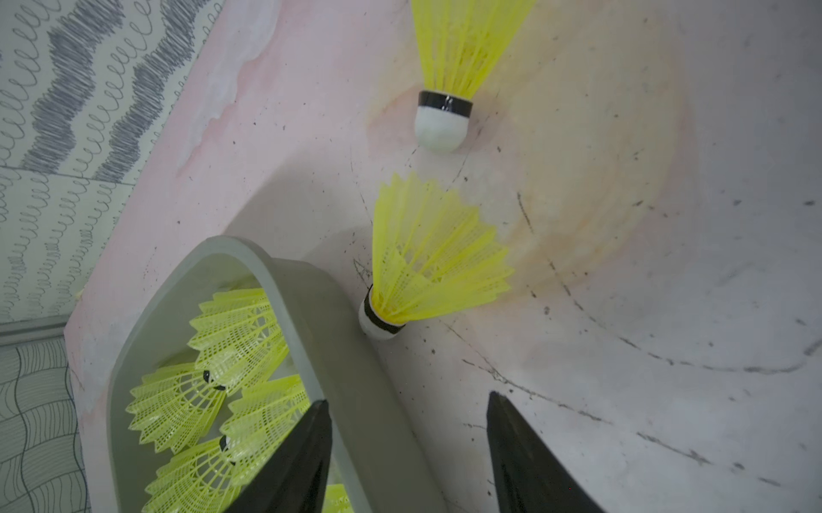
(1) Horizontal alignment with the shuttlecock seen at (466, 30) requires moving which way, left or right?
Options: right | left
Solution: right
(2) In the wrist camera's image, what's the vertical gap between the shuttlecock seen at (466, 30) and the gripper's pointing direction?
Options: down by 0.109 m | up by 0.109 m
Solution: up by 0.109 m
(3) Estimate the camera's range to the shuttlecock seen at (466, 30).
Options: 0.110 m | 0.180 m | 0.296 m
Solution: 0.110 m
